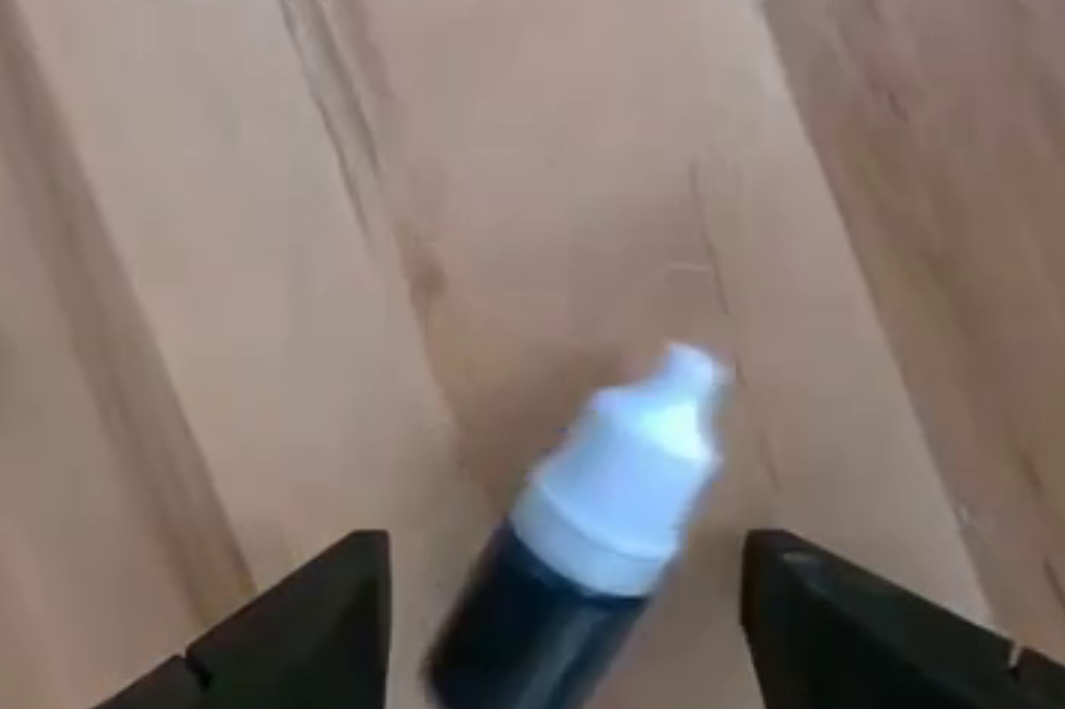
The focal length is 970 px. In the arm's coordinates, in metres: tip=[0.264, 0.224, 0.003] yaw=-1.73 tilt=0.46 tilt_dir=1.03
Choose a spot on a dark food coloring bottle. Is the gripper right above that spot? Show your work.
Dark food coloring bottle: at (569, 572)
Spot straight below the gripper: (576, 562)
Offset right in the image ≈ 0.002 m
Offset up in the image ≈ 0.001 m
Image right, in the arm's axes = (cos(yaw), sin(yaw)) = (cos(-1.73), sin(-1.73)) = (-0.159, -0.987)
Image up, in the arm's axes = (-sin(yaw), cos(yaw)) = (0.987, -0.159)
Move = offset right × image right + offset up × image up = 0.002 × (-0.159, -0.987) + 0.001 × (0.987, -0.159) = (0.001, -0.002) m
New position = tip + move = (0.264, 0.224) + (0.001, -0.002) = (0.265, 0.222) m
Distance to move = √(0.001² + (-0.002)²) = 0.002 m
Lined up (within 0.02 m)? 0.002 < 0.02, so yes
